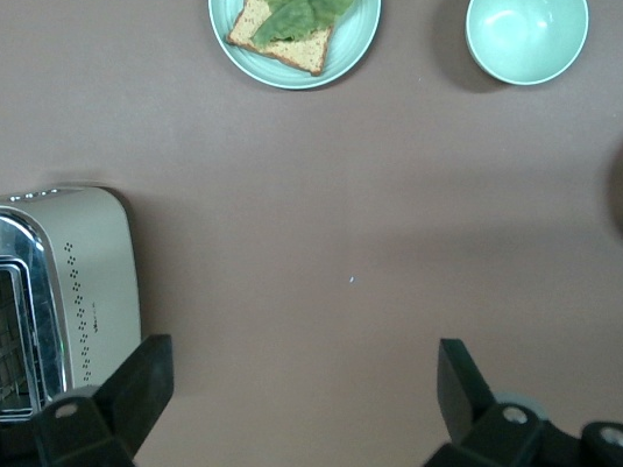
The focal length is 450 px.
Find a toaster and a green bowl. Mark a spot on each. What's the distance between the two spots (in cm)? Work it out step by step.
Toaster: pixel (49, 297), depth ≈ 40.1 cm
Green bowl: pixel (529, 13), depth ≈ 52.6 cm
Gap in the image plane ≈ 57.2 cm
Depth gap = 52.6 − 40.1 = 12.5 cm
Total distance = √(gap in the image plane² + depth gap²) = √(57.2² + 12.5²) = 58.5 cm
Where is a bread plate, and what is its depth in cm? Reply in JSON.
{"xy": [355, 30], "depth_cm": 53.3}
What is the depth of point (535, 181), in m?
0.563
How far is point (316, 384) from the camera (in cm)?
59.6
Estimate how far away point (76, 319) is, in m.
0.429
